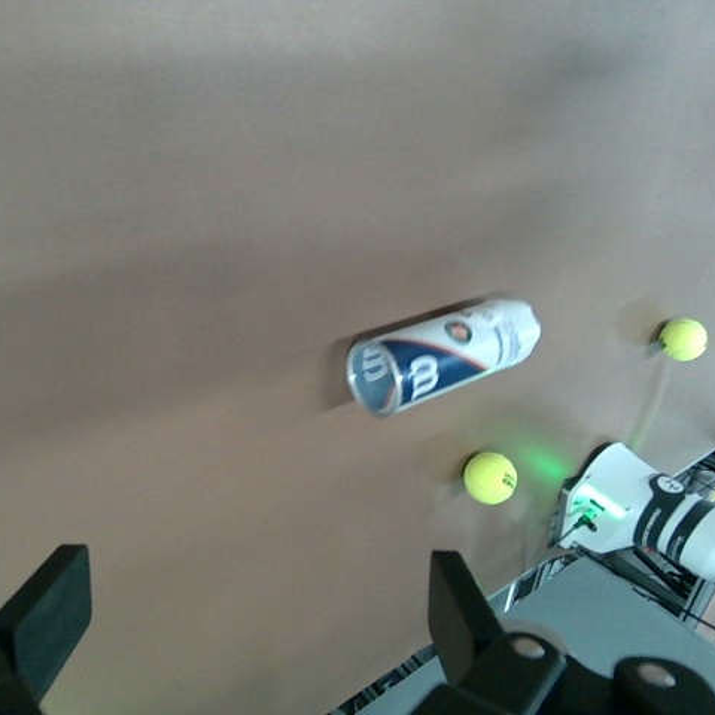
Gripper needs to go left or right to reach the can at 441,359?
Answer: right
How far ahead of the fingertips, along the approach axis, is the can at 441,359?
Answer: about 0.40 meters
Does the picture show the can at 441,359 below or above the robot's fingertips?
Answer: above
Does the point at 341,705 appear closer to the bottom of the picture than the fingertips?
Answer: yes
